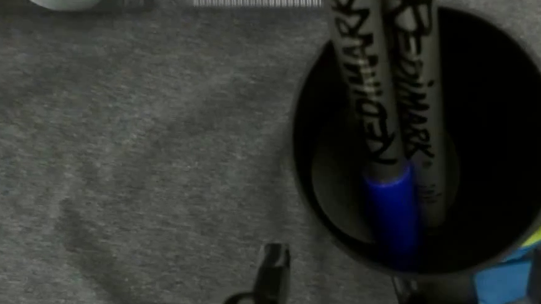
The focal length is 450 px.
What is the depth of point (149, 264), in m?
0.23
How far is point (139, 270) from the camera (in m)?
0.23
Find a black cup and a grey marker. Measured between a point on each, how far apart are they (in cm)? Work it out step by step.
Black cup: at (503, 175), depth ≈ 16.7 cm
Grey marker: at (415, 32), depth ≈ 12.8 cm
Gap across the image ≈ 5.5 cm
Depth gap = 16.7 - 12.8 = 3.9 cm
Total distance = √(gap across the image² + depth gap²) = √(5.5² + 3.9²) = 6.7 cm
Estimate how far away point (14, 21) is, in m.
0.23
